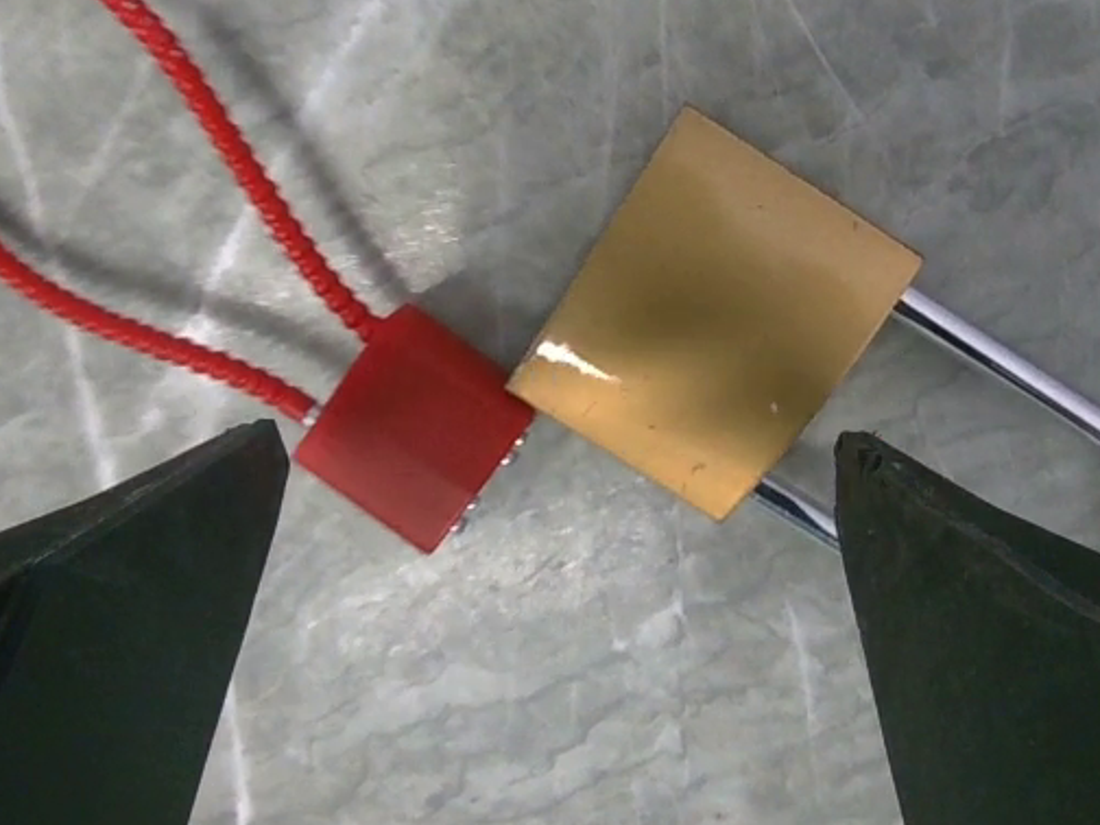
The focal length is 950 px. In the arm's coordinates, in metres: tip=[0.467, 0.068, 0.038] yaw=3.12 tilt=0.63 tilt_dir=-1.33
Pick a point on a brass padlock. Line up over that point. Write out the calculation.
Brass padlock: pixel (714, 345)
Spot straight below the gripper: (564, 422)
Error right in the picture ≈ 0.025 m
Error up in the picture ≈ 0.015 m
Picture right, in the arm's axes = (cos(yaw), sin(yaw)) = (cos(3.12), sin(3.12)) = (-1.000, 0.022)
Picture up, in the arm's axes = (-sin(yaw), cos(yaw)) = (-0.022, -1.000)
Move = error right × picture right + error up × picture up = 0.025 × (-1.000, 0.022) + 0.015 × (-0.022, -1.000) = (-0.025, -0.014) m
Goal = tip + move = (0.467, 0.068) + (-0.025, -0.014) = (0.442, 0.054) m
Distance to move = √((-0.025)² + (-0.014)²) = 0.029 m
Lined up to begin with (within 0.02 m)? 0.029 ≥ 0.02, so no
